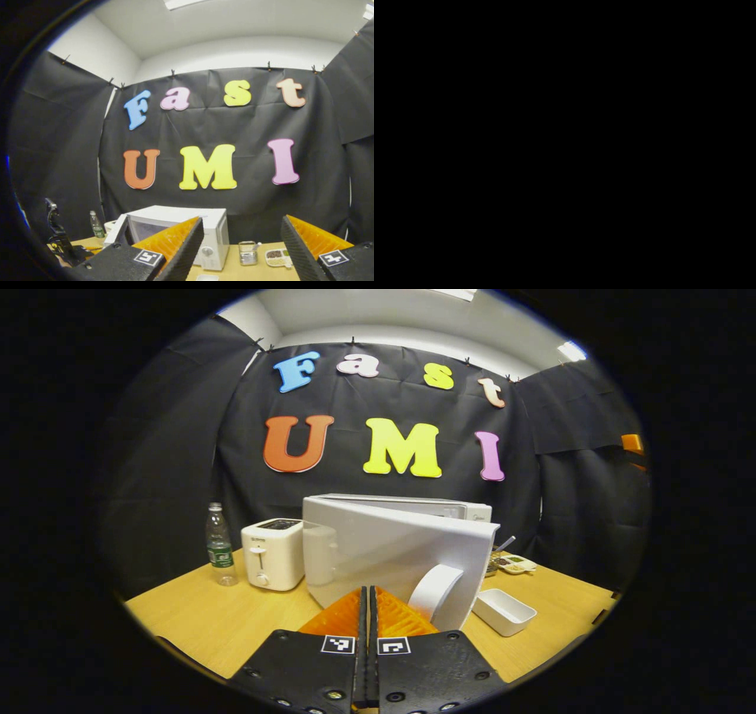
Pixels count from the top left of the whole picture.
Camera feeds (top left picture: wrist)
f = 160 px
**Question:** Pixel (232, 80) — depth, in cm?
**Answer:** 110.7 cm.

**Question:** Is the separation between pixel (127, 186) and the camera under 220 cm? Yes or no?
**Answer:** Yes

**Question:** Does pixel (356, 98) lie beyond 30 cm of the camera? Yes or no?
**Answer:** Yes

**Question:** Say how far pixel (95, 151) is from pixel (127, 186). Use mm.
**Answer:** It's about 478 mm.

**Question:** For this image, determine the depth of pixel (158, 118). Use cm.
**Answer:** I'd say 122.5 cm.

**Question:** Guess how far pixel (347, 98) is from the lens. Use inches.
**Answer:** It's 24.0 in away.

